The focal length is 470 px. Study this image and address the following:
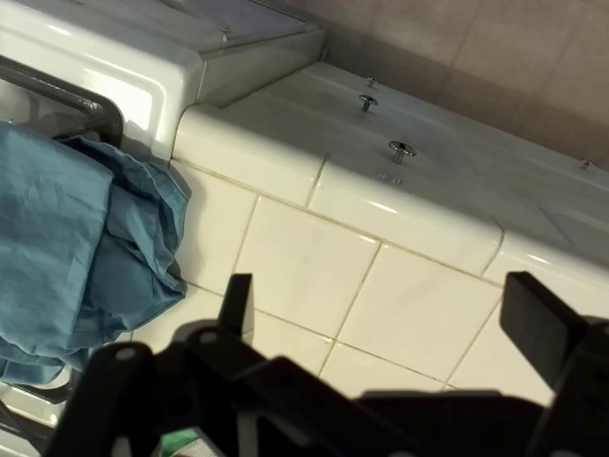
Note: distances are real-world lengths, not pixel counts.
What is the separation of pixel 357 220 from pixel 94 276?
227 mm

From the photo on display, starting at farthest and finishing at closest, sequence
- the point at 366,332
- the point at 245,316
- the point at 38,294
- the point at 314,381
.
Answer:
the point at 366,332 > the point at 38,294 > the point at 245,316 > the point at 314,381

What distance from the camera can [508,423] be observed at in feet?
0.29

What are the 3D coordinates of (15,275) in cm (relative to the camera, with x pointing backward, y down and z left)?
(-34.6, 3.6, 21.8)

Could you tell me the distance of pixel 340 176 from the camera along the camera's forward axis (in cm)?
37.9

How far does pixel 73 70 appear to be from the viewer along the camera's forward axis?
0.38 m

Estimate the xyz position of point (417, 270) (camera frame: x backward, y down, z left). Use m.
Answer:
(-0.398, 0.036, -0.096)

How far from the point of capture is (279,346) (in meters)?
0.45

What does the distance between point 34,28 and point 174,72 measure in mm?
119

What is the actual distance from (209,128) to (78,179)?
0.357 feet

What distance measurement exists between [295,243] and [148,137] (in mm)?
153

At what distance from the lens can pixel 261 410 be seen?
0.09 m

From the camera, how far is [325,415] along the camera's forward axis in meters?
0.08

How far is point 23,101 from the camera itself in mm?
394

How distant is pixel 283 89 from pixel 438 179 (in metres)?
0.26

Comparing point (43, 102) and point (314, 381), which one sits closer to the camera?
point (314, 381)

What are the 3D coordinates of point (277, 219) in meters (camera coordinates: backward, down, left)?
(-0.400, -0.007, 0.023)

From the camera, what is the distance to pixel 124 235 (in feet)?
1.29

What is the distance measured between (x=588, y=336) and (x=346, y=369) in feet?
1.16

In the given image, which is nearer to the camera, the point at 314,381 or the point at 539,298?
the point at 314,381

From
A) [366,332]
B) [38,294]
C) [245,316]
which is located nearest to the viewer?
[245,316]

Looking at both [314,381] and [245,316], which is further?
[245,316]

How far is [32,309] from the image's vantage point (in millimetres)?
355
